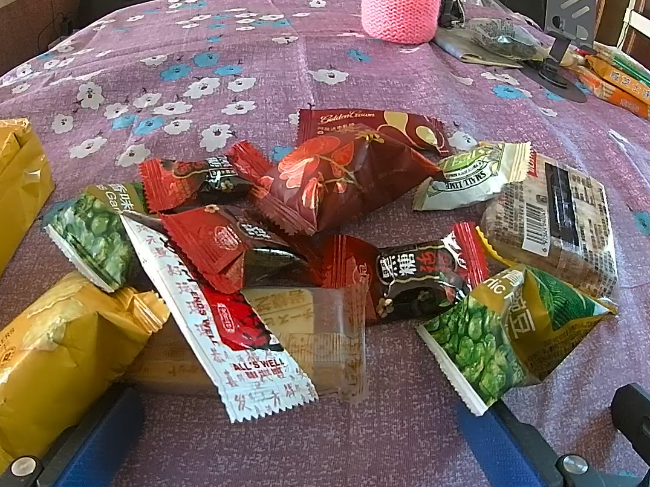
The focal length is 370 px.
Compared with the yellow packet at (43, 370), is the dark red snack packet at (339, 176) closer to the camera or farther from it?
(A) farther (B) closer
A
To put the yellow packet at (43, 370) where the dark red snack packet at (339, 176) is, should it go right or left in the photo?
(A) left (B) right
B
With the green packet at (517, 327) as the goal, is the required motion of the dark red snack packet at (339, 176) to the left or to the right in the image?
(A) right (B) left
A
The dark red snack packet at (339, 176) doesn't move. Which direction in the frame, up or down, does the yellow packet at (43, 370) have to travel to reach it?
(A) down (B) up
B
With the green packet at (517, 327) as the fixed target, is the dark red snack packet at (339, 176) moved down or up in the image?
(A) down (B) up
A
